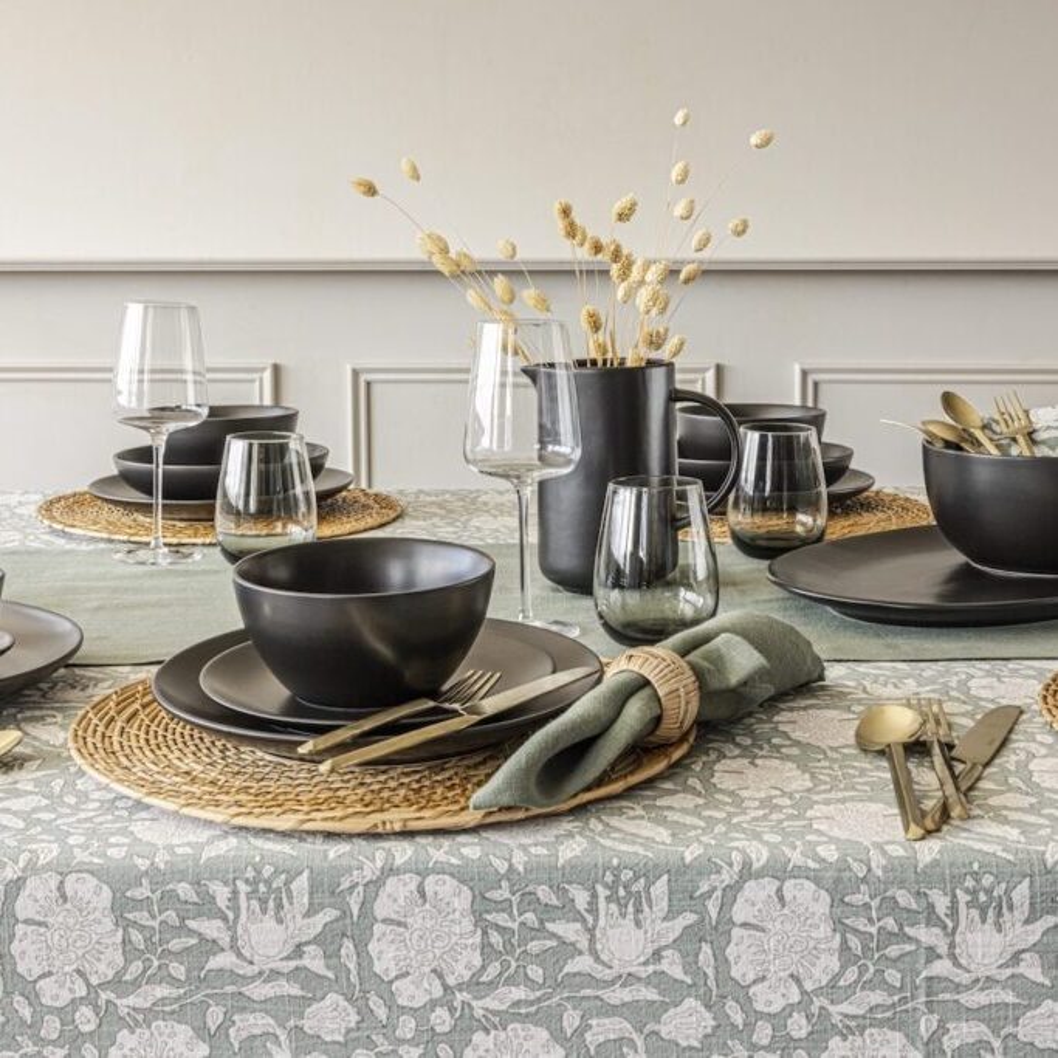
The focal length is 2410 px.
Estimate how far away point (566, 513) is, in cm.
194.3
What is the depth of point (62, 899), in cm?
131.2
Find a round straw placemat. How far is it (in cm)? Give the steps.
Pixel: (298, 787)
Edges: (70, 750), (665, 769)
Apparent size = √((665 − 70)² + (769 − 750)²) = 595 px
Real size ≈ 34.9 cm
Depth = focal length × real size ÷ apparent size = 2410 × 34.9 ÷ 595 = 141.4 cm
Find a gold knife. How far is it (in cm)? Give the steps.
Pixel: (459, 721)
Edges: (322, 770), (595, 668)
Apparent size = √((595 − 322)² + (770 − 668)²) = 291 px
Real size ≈ 17.4 cm
Depth = focal length × real size ÷ apparent size = 2410 × 17.4 ÷ 291 = 144.1 cm
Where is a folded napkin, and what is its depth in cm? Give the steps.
Pixel: (635, 708)
Edges: (471, 801), (800, 634)
Apparent size = √((800 − 471)² + (801 − 634)²) = 369 px
Real size ≈ 21.9 cm
Depth = focal length × real size ÷ apparent size = 2410 × 21.9 ÷ 369 = 143.0 cm
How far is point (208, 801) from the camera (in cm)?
137.2
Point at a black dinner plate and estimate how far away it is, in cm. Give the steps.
Pixel: (285, 736)
Edges: (161, 705), (601, 674)
Apparent size = √((601 − 161)² + (705 − 674)²) = 441 px
Real size ≈ 26.8 cm
Depth = focal length × real size ÷ apparent size = 2410 × 26.8 ÷ 441 = 146.5 cm
